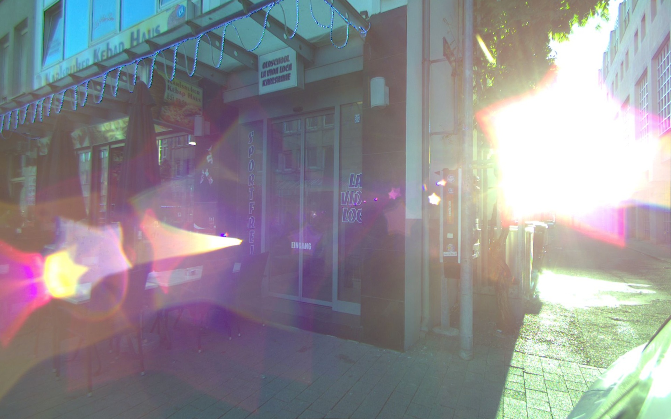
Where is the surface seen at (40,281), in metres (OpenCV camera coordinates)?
(-5.74, 1.44, 6.86)

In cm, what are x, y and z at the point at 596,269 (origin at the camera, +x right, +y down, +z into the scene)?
(831, 191, 1085)

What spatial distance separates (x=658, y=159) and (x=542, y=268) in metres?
15.2

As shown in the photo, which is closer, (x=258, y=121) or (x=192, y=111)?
(x=192, y=111)

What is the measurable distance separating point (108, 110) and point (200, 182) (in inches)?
139

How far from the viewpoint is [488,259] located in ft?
18.9

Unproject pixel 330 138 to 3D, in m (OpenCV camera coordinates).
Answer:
(-0.02, -1.32, 7.08)

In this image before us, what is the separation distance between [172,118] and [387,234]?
11.4 feet

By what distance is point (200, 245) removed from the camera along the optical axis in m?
5.14

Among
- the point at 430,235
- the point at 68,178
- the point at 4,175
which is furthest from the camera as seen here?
the point at 4,175

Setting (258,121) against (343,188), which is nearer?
(343,188)

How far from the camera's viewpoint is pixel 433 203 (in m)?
4.40

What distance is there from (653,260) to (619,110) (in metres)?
23.3

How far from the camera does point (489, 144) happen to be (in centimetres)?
578

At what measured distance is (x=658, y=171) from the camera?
19.1 metres

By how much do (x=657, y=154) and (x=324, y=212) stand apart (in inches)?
868

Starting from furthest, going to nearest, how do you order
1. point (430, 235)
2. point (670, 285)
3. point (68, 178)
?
point (670, 285)
point (68, 178)
point (430, 235)

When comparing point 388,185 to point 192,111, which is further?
point 192,111

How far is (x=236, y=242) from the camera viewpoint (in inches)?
215

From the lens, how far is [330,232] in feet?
23.3

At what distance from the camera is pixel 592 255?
1495 cm

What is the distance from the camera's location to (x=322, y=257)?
705cm

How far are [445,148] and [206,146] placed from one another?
361 centimetres
